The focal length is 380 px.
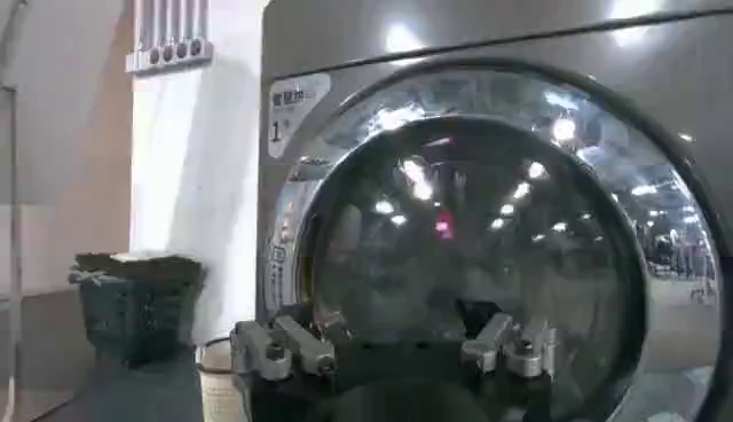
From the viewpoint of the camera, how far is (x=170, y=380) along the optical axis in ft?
4.724

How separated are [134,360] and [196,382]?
0.319 metres

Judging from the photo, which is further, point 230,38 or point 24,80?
point 230,38

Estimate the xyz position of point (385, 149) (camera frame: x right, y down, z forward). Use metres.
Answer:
(0.020, -0.094, 0.523)

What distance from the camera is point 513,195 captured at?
47.5 cm

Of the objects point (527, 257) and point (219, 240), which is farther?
point (219, 240)

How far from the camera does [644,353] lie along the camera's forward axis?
393 mm

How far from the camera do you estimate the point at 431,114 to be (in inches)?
19.08

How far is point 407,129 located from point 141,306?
59.00 inches

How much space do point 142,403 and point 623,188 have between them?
1495 mm

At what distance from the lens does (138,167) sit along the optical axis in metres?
2.011

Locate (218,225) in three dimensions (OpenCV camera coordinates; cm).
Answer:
(-71.5, 3.2, 177.1)

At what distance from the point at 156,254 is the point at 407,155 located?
6.033ft

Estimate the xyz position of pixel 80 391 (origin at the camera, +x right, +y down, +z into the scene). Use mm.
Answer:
(-1008, 599, 1302)

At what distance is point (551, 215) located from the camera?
458 mm

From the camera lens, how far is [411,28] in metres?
0.526

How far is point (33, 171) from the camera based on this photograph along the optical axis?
1293mm

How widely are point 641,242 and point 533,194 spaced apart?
124 mm

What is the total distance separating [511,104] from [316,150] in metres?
0.267

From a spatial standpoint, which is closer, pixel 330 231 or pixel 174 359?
pixel 330 231

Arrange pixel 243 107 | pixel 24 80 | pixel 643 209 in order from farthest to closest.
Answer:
pixel 243 107 > pixel 24 80 > pixel 643 209

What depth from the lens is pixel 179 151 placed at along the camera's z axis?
188.3 cm

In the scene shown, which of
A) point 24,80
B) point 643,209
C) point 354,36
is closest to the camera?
point 643,209
